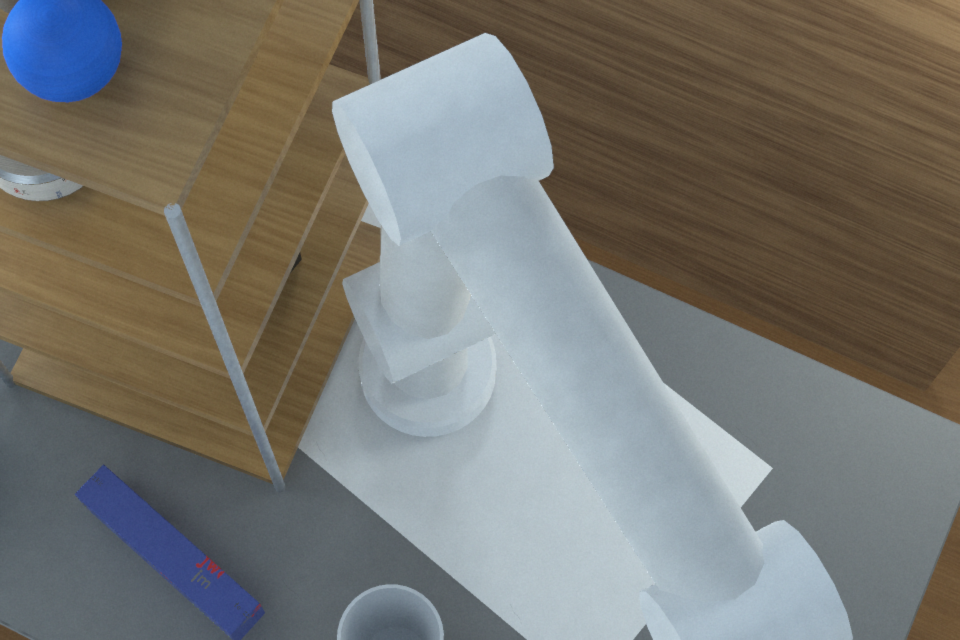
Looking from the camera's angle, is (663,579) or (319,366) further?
(319,366)

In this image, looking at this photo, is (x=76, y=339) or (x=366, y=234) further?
(x=366, y=234)

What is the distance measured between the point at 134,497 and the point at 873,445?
0.663m

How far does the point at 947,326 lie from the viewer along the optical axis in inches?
86.67

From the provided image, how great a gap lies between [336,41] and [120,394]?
0.511 m

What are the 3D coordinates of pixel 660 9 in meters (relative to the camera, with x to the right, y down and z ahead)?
(0.189, -0.326, 1.850)

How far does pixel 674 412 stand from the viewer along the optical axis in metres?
1.101

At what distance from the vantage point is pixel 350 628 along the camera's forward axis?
4.813ft

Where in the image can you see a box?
(170, 553)

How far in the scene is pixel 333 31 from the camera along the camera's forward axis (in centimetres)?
122.2

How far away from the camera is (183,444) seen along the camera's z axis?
5.205 ft

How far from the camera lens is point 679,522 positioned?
3.589 feet

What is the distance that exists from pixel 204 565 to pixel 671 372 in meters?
0.458

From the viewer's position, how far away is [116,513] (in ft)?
5.028

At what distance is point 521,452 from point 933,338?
2.792 feet

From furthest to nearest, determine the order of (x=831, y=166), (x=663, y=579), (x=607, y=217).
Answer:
(x=607, y=217) > (x=831, y=166) > (x=663, y=579)

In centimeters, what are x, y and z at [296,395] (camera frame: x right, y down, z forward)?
(-16.7, 6.9, 160.3)

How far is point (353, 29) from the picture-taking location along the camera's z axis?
7.295 ft
